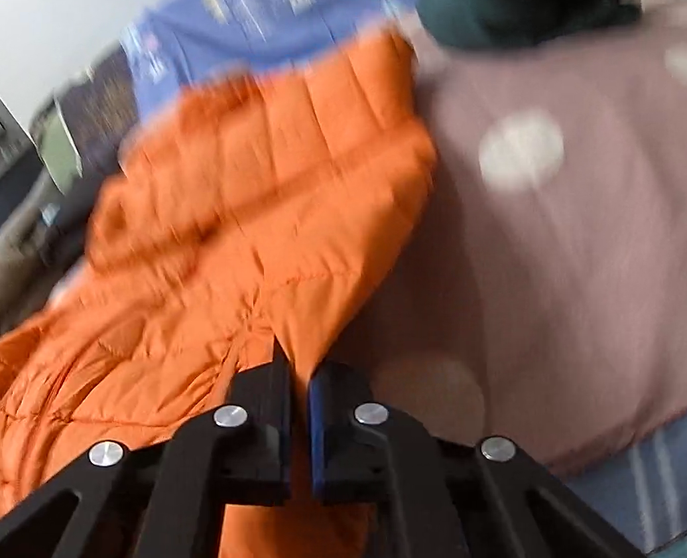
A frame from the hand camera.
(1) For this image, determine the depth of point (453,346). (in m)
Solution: I'd say 0.211 metres.
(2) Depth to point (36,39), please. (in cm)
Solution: The camera is 123.2 centimetres from point (36,39).
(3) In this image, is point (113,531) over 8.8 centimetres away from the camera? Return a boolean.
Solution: False
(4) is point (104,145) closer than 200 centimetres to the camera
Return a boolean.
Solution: True
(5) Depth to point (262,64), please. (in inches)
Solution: Close to 44.0 inches.
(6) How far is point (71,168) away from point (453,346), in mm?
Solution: Around 1809 millimetres, point to point.
